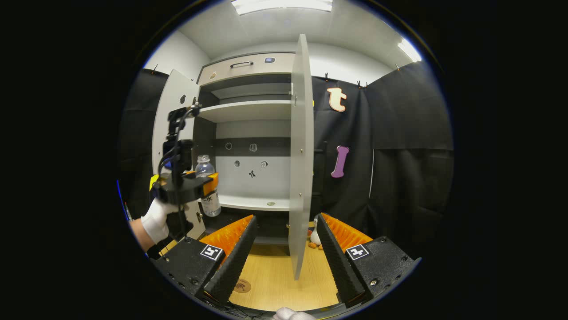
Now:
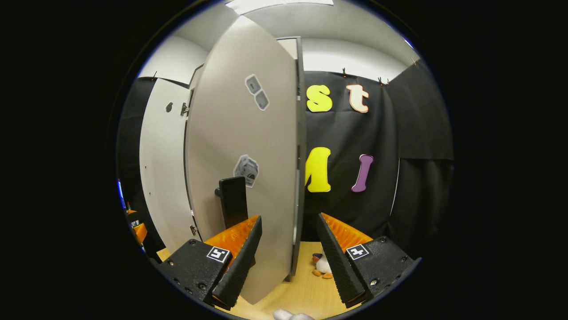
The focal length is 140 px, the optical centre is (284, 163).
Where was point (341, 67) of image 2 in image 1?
[325, 72]
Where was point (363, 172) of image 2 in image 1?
[340, 160]
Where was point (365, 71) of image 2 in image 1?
[346, 76]
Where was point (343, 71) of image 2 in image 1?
[326, 75]
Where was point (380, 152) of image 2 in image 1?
[356, 144]
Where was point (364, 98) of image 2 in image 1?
[342, 99]
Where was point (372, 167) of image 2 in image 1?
[348, 157]
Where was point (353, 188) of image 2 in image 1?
[332, 174]
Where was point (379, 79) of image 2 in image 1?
[358, 82]
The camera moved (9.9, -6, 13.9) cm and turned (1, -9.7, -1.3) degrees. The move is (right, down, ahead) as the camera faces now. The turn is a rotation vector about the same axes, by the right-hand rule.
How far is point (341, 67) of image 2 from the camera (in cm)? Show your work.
Match in image 1: (325, 72)
Lens distortion: too large to triangulate
Depth ~ 82.6 cm
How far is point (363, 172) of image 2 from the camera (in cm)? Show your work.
Match in image 1: (340, 160)
Lens distortion: too large to triangulate
Depth ~ 83.3 cm
